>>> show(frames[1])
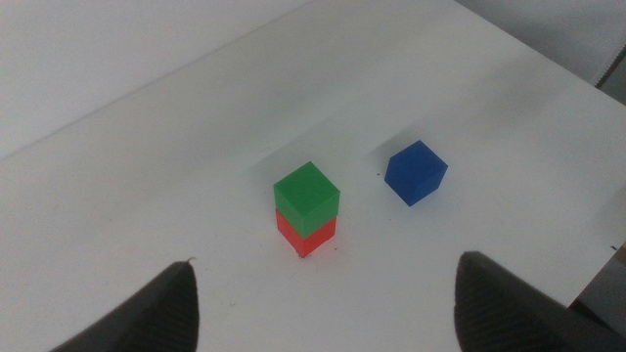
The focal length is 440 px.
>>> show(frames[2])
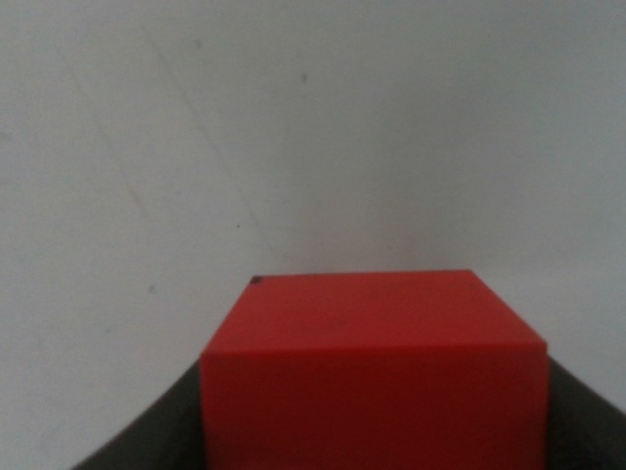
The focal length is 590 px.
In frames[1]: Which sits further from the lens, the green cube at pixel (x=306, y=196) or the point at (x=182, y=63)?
the point at (x=182, y=63)
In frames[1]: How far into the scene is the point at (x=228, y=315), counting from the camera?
Somewhere near 48.7 cm.
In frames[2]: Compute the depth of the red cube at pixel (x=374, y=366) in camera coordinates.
Somewhere near 9.7 cm.
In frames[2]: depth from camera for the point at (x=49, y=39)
I'd estimate 16.9 cm.
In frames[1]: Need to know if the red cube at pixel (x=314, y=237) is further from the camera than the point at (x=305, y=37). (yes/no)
no
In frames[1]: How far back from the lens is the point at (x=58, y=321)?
Approximately 48.5 cm.
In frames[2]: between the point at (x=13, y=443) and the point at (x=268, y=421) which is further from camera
The point at (x=13, y=443).
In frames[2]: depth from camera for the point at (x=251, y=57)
Roughly 17.2 cm from the viewpoint.
